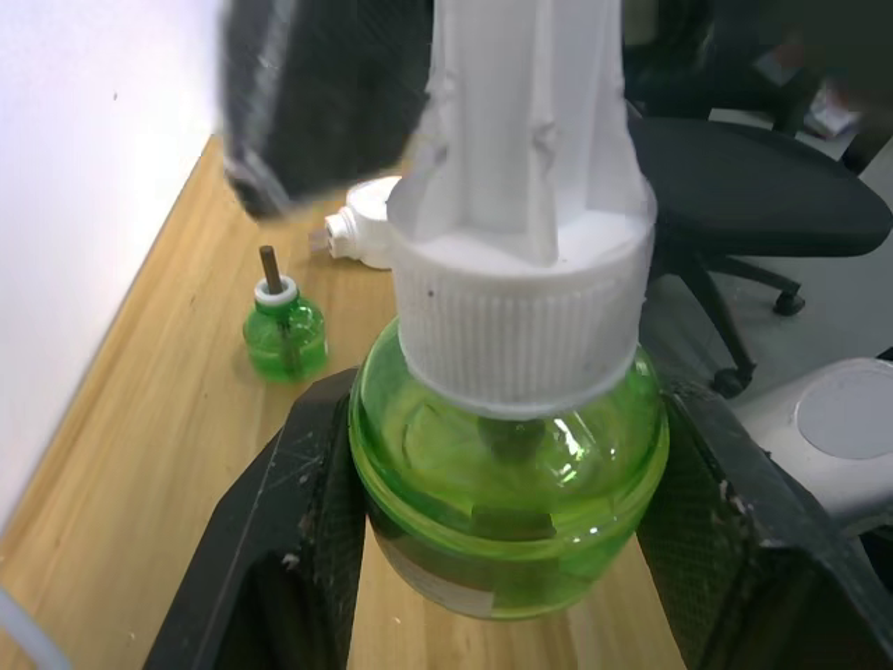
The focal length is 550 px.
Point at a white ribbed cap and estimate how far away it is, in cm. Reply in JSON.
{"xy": [522, 210], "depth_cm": 5.3}
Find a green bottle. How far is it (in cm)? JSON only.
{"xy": [500, 517], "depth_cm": 6.2}
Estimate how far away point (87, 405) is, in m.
0.29
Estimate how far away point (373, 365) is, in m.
0.07
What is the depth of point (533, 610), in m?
0.07
